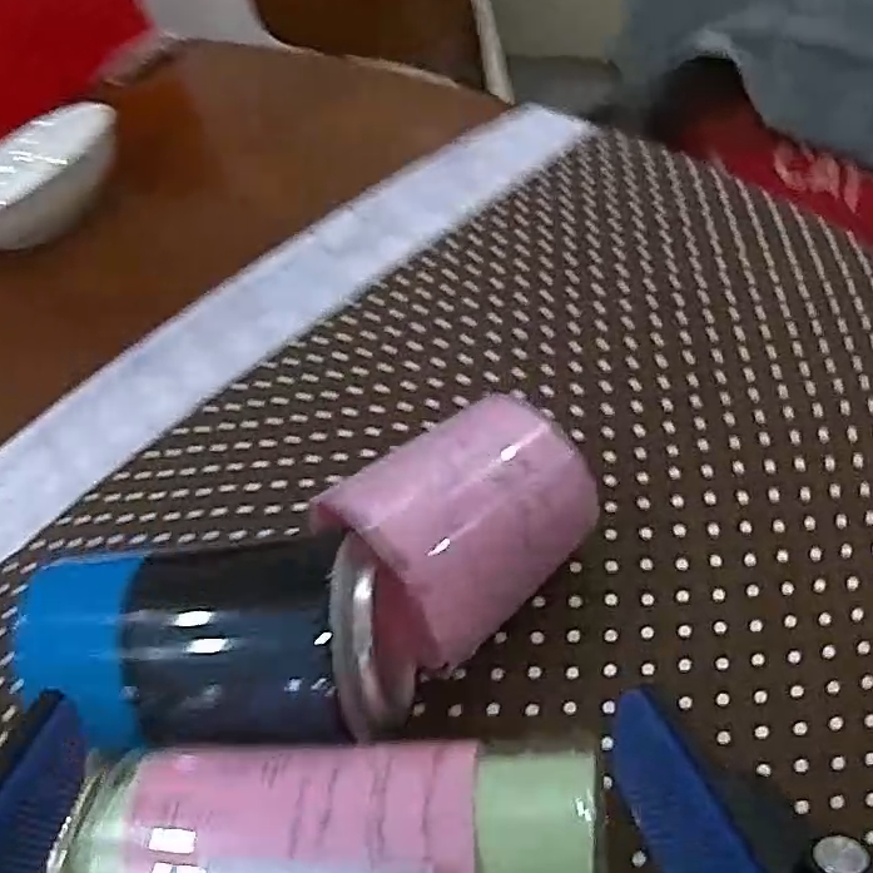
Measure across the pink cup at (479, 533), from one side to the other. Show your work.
Real size ≈ 5.9 cm
Edges: (409, 442), (529, 598)
Size in pixels = √((529 − 409)² + (598 − 442)²) = 197 px
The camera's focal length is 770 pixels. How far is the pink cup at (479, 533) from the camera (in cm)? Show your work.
Distance = focal length × real size ÷ size in pixels = 770 × 5.9 ÷ 197 = 23.1 cm
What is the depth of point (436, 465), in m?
0.219
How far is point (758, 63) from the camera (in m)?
0.455
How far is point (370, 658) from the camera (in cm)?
19.7
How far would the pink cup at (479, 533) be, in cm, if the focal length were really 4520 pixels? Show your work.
Distance = focal length × real size ÷ size in pixels = 4520 × 5.9 ÷ 197 = 135.4 cm
